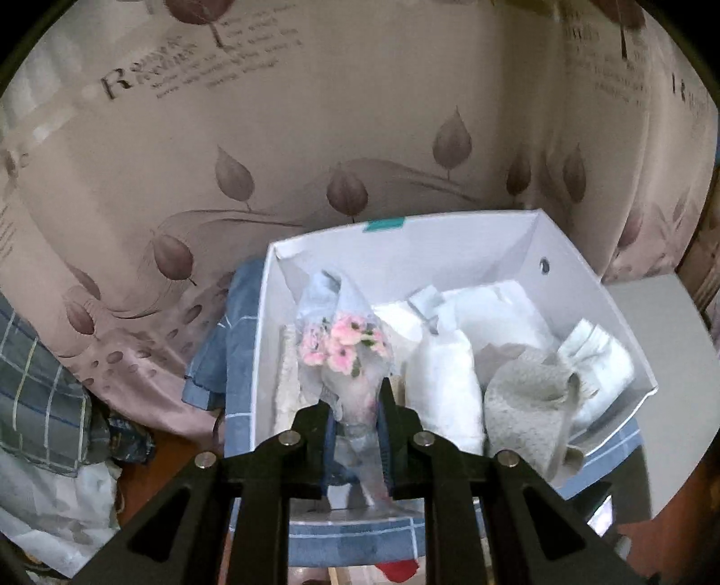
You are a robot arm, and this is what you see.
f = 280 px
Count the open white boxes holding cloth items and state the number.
There is one open white box holding cloth items.
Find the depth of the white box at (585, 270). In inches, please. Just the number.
7.7
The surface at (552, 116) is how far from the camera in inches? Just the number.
9.2
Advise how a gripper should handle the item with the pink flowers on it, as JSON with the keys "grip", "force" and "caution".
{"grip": "pinch a fold of the soft material away from the flowers", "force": "gentle", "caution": "lift slowly so that the thin material doesn't snag or tear"}
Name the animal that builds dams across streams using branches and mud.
The beaver builds dams across streams using branches and mud.
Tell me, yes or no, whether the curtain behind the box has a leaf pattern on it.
Yes, the curtain has a pattern of leaves on it.
